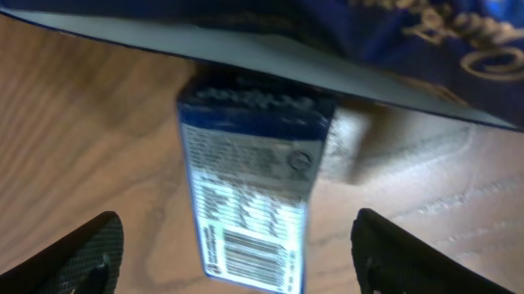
how far to the blue wrapper at pixel (429, 13) from gripper tips in each direction
Report lengths in centimetres.

I'd say 3.1 cm right, 6.6 cm up and 2.0 cm back.

Could you work out how far sideways the hand needs to shift to line up with the blue packet at pixel (254, 120)? Report lengths in centimetres.

0.5 cm right, more or less.

Along the hand's up/down axis, how far is the blue packet at pixel (254, 120) from the gripper's pointing line? Report lengths in centimetres.

That's 4.1 cm up, gripper frame.

